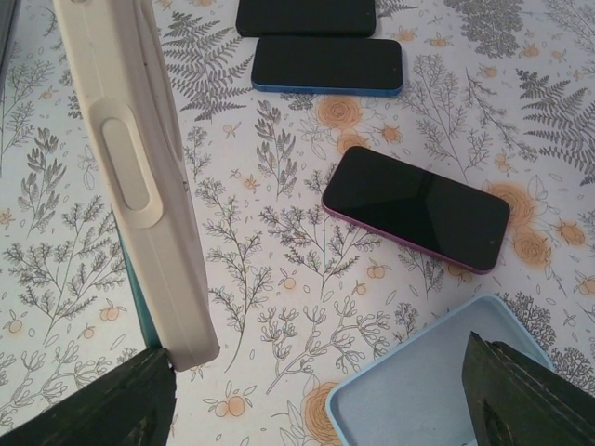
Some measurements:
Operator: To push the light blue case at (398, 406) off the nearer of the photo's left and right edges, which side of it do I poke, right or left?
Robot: left
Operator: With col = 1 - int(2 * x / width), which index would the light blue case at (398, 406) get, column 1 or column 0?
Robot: column 0
